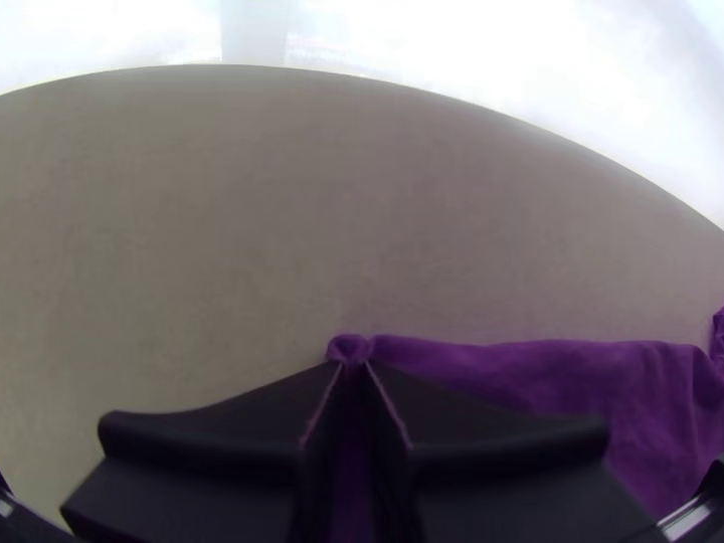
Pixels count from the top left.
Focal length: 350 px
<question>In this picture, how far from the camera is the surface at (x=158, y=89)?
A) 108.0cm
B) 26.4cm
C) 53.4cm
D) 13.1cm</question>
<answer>D) 13.1cm</answer>
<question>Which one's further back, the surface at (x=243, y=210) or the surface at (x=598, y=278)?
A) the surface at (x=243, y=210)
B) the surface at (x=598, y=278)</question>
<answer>B) the surface at (x=598, y=278)</answer>
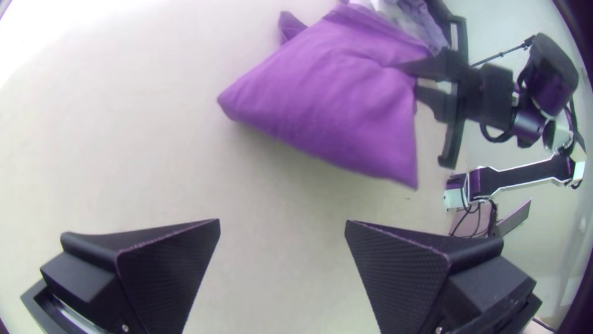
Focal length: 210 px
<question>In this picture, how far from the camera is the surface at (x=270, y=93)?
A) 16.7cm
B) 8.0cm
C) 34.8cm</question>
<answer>A) 16.7cm</answer>
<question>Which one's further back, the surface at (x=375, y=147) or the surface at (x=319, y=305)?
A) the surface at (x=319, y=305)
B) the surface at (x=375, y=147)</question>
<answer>A) the surface at (x=319, y=305)</answer>
